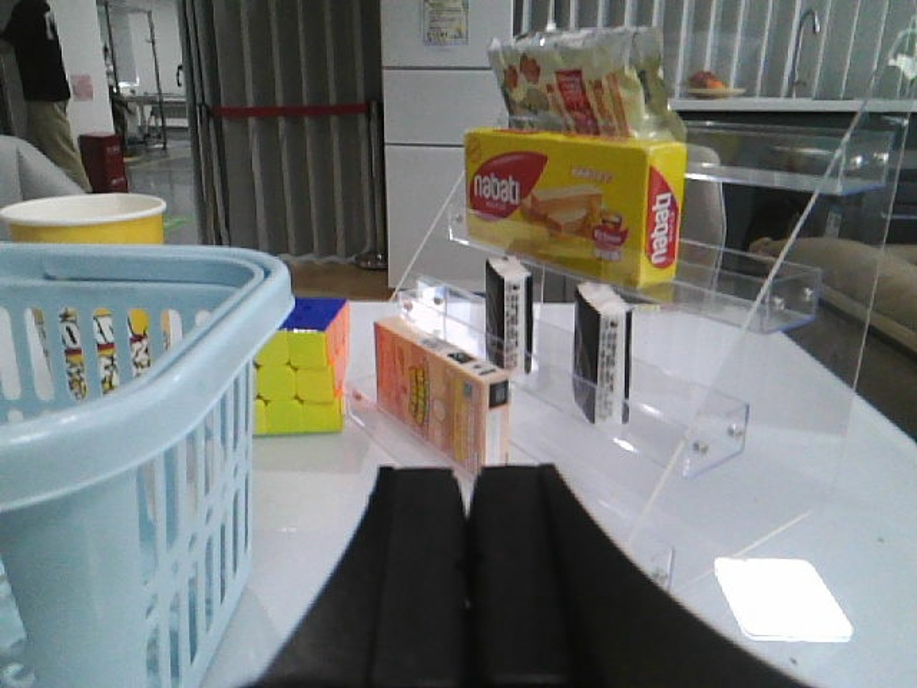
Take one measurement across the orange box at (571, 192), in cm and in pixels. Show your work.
Physical size ~ 9.4 cm
Edge pixels: (566, 268), (576, 135)
Size in pixels = sqrt((576 - 566)**2 + (268 - 135)**2) = 133 px
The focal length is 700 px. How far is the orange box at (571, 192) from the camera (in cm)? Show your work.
Distance from the camera = focal length * physical size / size in pixels = 700 * 9.4 / 133 = 49.5 cm
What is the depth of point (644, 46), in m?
0.482
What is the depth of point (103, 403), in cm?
20.7
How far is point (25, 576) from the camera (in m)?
0.219
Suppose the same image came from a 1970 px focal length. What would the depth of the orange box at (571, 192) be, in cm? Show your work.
Distance from the camera = focal length * physical size / size in pixels = 1970 * 9.4 / 133 = 139.2 cm
